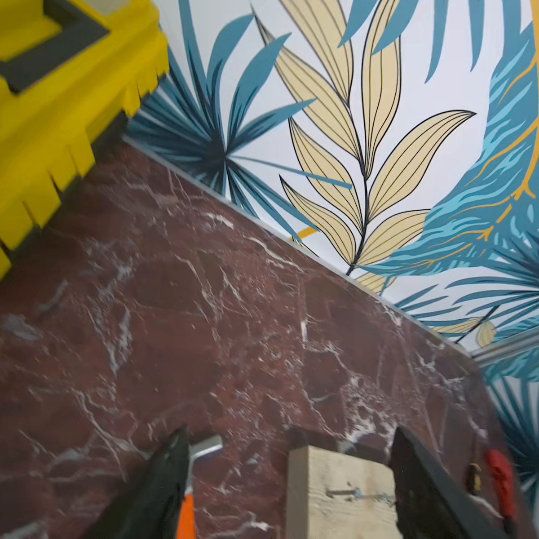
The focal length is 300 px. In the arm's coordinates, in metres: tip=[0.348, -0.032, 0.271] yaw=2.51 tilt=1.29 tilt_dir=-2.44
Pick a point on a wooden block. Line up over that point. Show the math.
Wooden block: at (321, 517)
Going straight down, the gripper lands at: (86, 514)
Gap right in the picture ≈ 0.214 m
Gap up in the picture ≈ 0.007 m
Picture right, in the arm's axes = (cos(yaw), sin(yaw)) = (cos(2.51), sin(2.51)) = (-0.807, 0.590)
Picture up, in the arm's axes = (-sin(yaw), cos(yaw)) = (-0.590, -0.807)
Move = gap right × picture right + gap up × picture up = 0.214 × (-0.807, 0.590) + 0.007 × (-0.590, -0.807) = (-0.177, 0.121) m
Goal = tip + move = (0.348, -0.032) + (-0.177, 0.121) = (0.171, 0.089) m
Distance to move = √((-0.177)² + 0.121²) = 0.214 m
Already lined up (within 0.02 m)? 0.214 ≥ 0.02, so no
